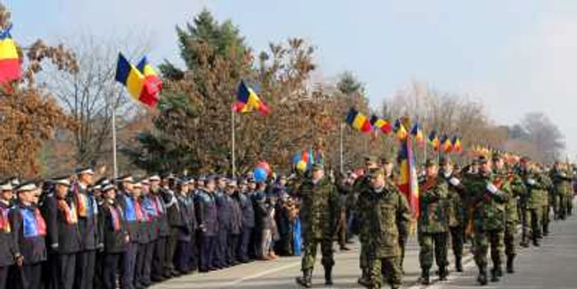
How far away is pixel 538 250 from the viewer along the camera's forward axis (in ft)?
63.3

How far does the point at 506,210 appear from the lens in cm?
1484

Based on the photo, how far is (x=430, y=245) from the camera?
556 inches

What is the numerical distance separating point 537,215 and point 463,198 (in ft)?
22.1

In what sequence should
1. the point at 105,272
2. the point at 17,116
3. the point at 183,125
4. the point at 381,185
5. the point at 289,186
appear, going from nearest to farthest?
the point at 381,185, the point at 105,272, the point at 289,186, the point at 17,116, the point at 183,125

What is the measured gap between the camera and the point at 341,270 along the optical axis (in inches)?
647

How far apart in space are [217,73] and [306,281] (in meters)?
20.6

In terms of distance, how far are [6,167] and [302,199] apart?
50.0 ft

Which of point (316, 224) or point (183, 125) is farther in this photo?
point (183, 125)

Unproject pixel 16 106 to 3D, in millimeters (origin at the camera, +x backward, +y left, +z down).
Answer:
(-28234, 8275, -1139)

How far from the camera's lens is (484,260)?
1373 cm

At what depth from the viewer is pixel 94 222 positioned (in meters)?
13.6

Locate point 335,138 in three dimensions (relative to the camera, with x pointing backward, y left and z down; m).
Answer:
(-45.88, -2.34, -0.31)

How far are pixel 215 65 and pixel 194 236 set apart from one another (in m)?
17.2

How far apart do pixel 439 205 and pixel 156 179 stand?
16.4ft

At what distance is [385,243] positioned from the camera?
11.9 m

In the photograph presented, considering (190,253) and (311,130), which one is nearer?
(190,253)

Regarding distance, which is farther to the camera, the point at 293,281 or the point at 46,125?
the point at 46,125

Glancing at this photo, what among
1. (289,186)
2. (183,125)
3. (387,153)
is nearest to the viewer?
(289,186)

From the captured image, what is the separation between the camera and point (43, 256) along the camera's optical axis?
12672mm

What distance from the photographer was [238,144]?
32750mm

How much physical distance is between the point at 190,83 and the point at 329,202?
20.4 meters

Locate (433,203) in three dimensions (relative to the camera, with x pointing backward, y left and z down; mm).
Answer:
(-14352, -2234, 910)
